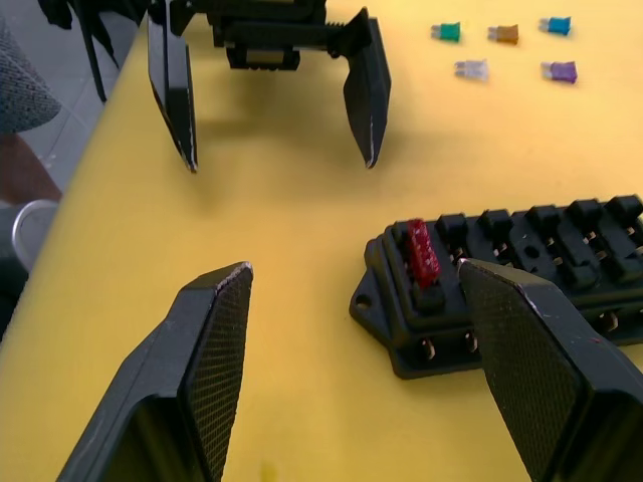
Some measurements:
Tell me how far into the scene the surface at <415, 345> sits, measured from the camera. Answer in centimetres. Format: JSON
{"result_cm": 12.3}
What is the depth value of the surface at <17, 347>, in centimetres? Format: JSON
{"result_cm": 12.9}
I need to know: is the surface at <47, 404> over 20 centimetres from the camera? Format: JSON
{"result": false}
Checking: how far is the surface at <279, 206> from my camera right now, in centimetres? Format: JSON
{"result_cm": 16.9}
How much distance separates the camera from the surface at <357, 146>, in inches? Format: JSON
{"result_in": 7.6}
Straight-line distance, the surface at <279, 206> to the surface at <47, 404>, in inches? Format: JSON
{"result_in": 4.1}
